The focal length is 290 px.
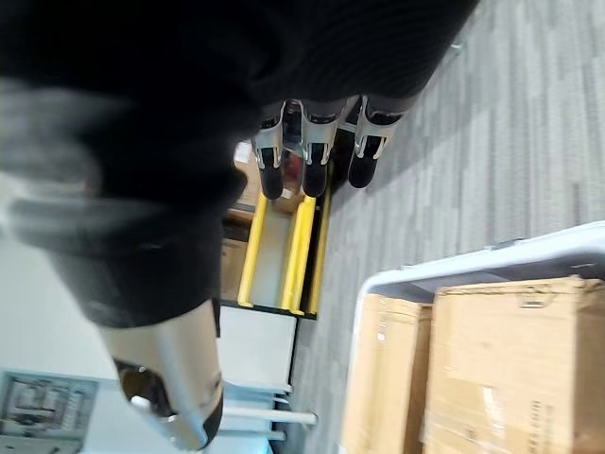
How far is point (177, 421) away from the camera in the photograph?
0.096 metres

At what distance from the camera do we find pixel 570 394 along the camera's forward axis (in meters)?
0.209

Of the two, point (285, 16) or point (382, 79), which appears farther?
point (382, 79)

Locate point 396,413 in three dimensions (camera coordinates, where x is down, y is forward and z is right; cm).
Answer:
(22.0, 35.7, 12.9)

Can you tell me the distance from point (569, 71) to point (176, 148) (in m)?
0.981

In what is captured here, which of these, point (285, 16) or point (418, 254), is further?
point (418, 254)

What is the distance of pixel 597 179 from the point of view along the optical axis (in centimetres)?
56.4

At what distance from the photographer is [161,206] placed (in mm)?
60

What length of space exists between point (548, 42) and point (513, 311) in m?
0.867

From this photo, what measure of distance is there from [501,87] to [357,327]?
884 millimetres

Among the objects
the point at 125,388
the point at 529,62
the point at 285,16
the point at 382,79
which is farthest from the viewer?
the point at 529,62

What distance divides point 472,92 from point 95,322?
1240 mm

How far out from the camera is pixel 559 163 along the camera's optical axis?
0.653 meters

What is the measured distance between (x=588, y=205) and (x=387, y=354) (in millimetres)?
554

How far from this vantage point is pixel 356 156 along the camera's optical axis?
0.147 meters

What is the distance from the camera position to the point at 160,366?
0.089m

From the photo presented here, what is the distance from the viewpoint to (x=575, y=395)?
208 mm

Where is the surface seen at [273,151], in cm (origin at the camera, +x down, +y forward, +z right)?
(-3.8, 12.5, -0.9)

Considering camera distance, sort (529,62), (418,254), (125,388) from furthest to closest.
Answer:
(418,254) > (529,62) > (125,388)

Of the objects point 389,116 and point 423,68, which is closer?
point 423,68

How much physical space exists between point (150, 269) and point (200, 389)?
0.052 metres

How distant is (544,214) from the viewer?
0.670 meters

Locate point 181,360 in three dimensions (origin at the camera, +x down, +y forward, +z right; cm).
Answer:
(3.9, 9.0, -3.6)
